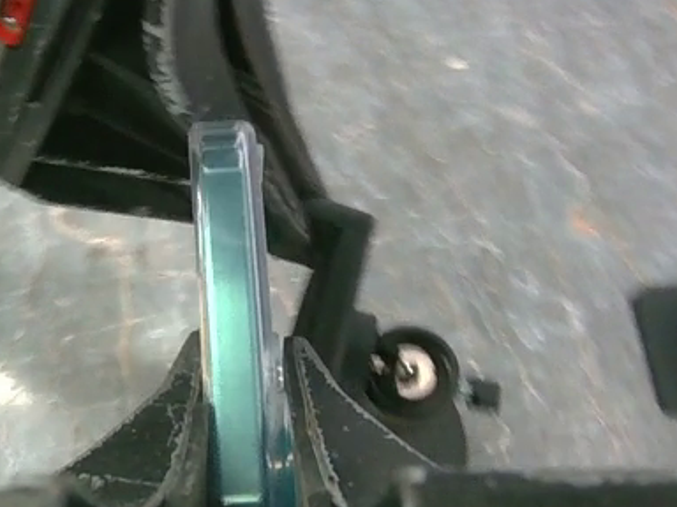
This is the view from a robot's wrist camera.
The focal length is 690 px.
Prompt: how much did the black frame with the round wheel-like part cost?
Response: Can't tell its price from a photo.

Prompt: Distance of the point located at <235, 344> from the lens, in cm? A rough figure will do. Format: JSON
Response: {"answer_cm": 10}

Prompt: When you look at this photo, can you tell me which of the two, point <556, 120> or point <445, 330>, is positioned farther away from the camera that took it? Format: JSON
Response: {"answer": "point <556, 120>"}

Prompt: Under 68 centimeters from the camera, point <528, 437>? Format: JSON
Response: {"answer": true}

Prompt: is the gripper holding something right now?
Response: Yes, there's a long teal object with a clear edge between its fingers.

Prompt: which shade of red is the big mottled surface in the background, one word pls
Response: Grey

